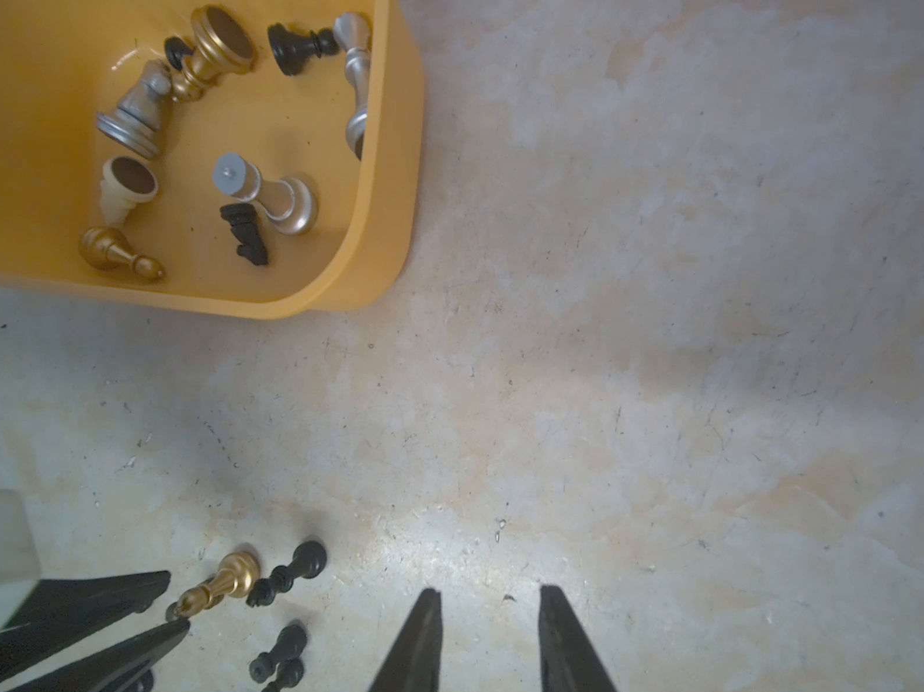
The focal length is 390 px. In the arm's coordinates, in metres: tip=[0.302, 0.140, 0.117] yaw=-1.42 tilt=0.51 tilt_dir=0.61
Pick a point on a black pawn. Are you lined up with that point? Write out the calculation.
Black pawn: pixel (294, 47)
Where the gripper would land: (545, 470)
Gap right in the image ≈ -0.133 m
Gap up in the image ≈ 0.208 m
Image right, in the arm's axes = (cos(yaw), sin(yaw)) = (cos(-1.42), sin(-1.42)) = (0.150, -0.989)
Image up, in the arm's axes = (-sin(yaw), cos(yaw)) = (0.989, 0.150)
Move = gap right × image right + gap up × image up = -0.133 × (0.150, -0.989) + 0.208 × (0.989, 0.150) = (0.186, 0.163) m
Goal = tip + move = (0.302, 0.140) + (0.186, 0.163) = (0.488, 0.303) m
Length of the move = √(0.186² + 0.163²) = 0.247 m
Lined up (within 0.02 m)? 0.247 ≥ 0.02, so no
